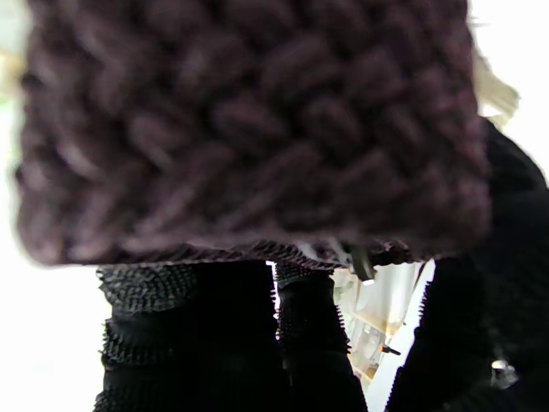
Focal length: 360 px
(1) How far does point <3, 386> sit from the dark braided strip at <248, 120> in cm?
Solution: It comes to 59.2 cm.
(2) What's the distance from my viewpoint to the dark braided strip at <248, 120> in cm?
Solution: 5.6 cm from the camera.
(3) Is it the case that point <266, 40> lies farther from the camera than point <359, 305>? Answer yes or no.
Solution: no
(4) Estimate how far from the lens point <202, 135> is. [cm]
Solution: 5.7 cm from the camera.
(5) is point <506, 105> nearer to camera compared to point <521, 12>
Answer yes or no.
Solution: no
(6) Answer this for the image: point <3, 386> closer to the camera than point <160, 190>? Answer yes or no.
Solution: no
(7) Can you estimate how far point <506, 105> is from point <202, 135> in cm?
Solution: Best guess: 45.4 cm.
